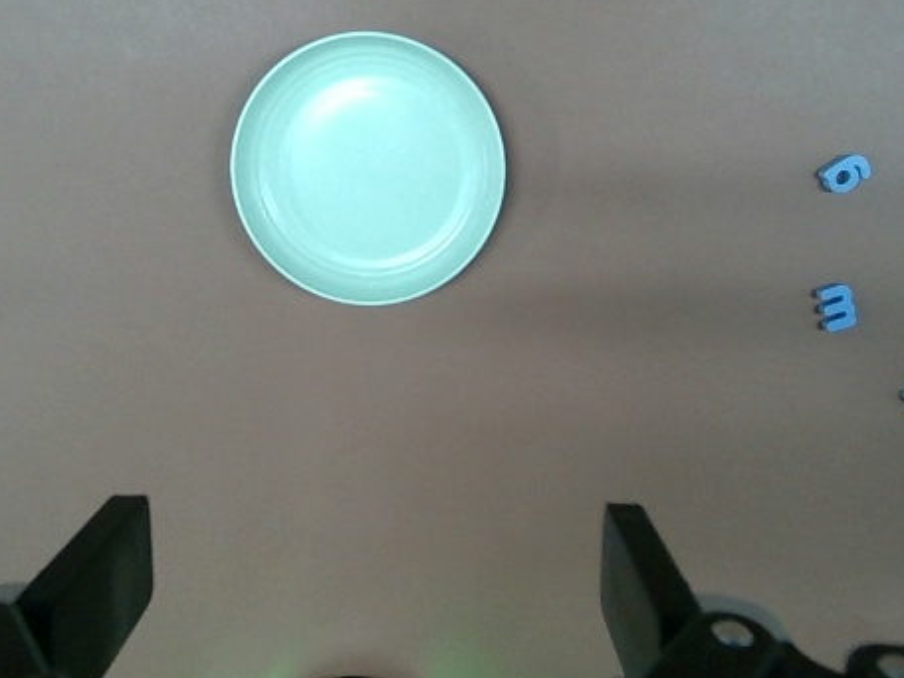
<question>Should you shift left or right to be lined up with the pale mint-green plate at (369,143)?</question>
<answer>left</answer>
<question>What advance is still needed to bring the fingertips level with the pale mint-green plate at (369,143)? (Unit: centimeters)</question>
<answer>42.2 cm</answer>
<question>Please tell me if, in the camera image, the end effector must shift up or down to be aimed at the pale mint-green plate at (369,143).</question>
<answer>up</answer>
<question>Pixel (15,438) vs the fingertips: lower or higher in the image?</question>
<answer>higher</answer>
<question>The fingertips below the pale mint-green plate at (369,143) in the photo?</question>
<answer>yes</answer>
